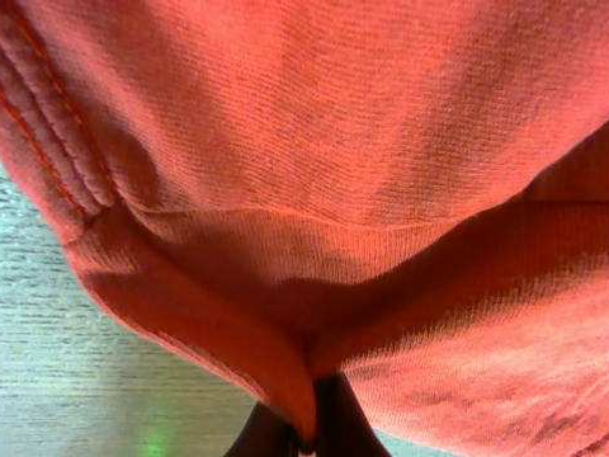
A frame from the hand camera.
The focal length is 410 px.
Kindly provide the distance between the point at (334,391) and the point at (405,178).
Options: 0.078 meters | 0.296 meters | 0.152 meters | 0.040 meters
0.040 meters

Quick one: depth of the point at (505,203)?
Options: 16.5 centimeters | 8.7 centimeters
8.7 centimeters

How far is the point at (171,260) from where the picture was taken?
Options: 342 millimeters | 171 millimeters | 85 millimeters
85 millimeters

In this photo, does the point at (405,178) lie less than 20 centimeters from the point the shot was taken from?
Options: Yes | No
Yes

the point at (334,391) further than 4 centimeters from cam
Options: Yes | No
Yes

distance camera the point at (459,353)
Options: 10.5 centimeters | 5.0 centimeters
10.5 centimeters

